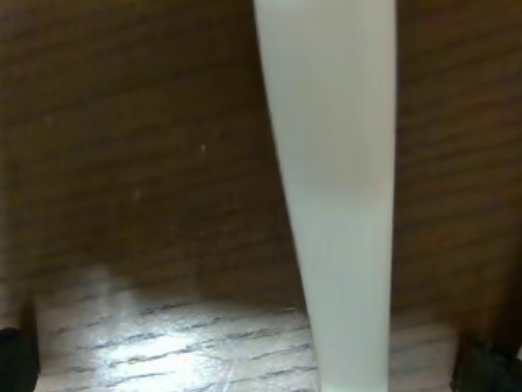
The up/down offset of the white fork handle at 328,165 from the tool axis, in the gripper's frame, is 0.043 m up.
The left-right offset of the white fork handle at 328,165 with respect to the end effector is 0.016 m right.
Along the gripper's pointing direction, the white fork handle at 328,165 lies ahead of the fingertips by 0.008 m.
